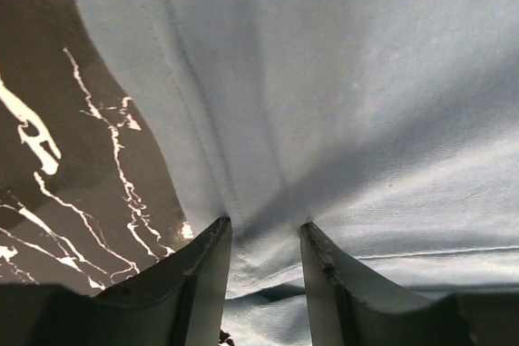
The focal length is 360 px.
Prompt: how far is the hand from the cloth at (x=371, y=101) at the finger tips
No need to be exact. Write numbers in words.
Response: Three inches.

